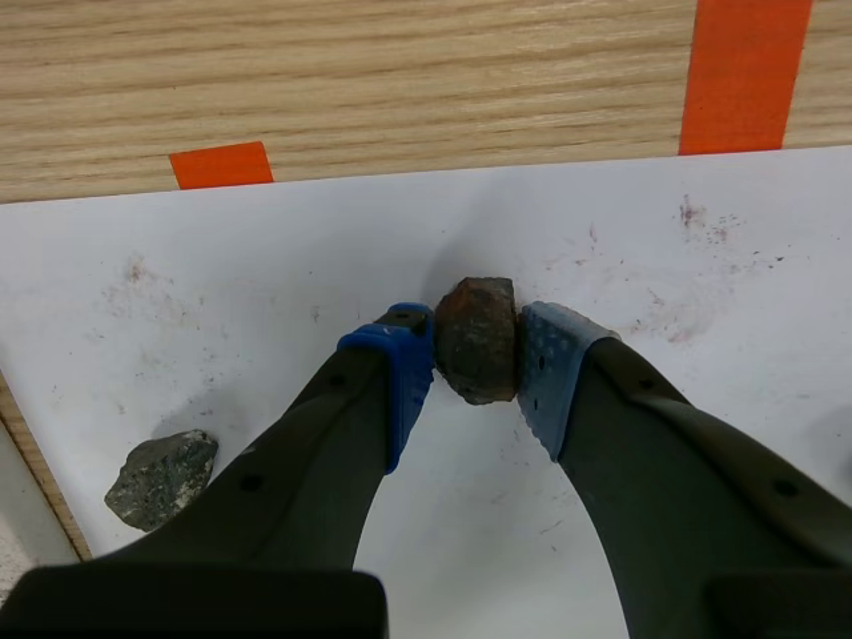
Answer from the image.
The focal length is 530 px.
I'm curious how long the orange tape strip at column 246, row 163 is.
roughly 20 mm
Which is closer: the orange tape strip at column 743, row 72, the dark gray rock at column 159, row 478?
the orange tape strip
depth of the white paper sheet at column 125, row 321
roughly 123 mm
